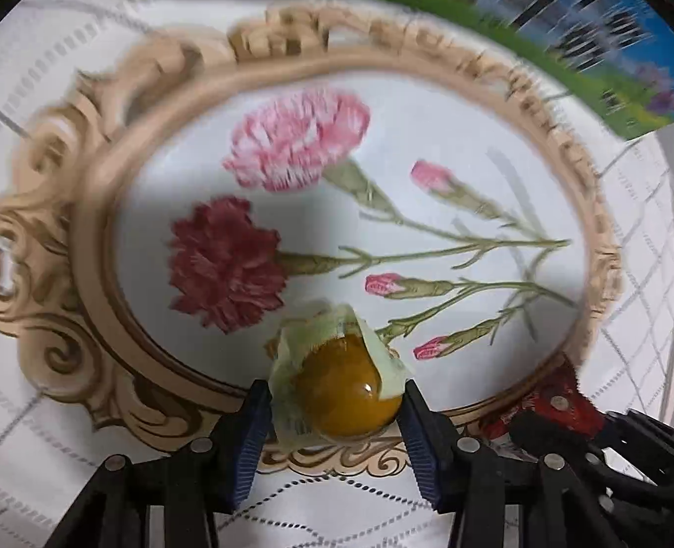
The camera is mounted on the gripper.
How far off is the pale green wrapper seen at (290, 376) from whoever took this picture?
[A] 101 millimeters [B] 208 millimeters
A
In this photo, does the spot at pixel (251, 249) lie less than 220 millimeters from the point the shot was taken from?
[A] No [B] Yes
B
What distance is the spot at pixel (219, 213) from the camera at?
[A] 36 millimeters [B] 58 millimeters [C] 92 millimeters [D] 147 millimeters
C
How far back from the lens is the spot at pixel (126, 239)?
[A] 82 millimeters [B] 38 millimeters
A
Would the spot at pixel (576, 301) be farther from the viewpoint than the spot at pixel (360, 54)?
[A] No [B] Yes
B
What is the distance between the camera and the spot at pixel (287, 366)?
[A] 208 millimeters [B] 425 millimeters [C] 101 millimeters [D] 50 millimeters
C
The spot at pixel (257, 262) — depth?
[A] 99 millimeters [B] 49 millimeters
A
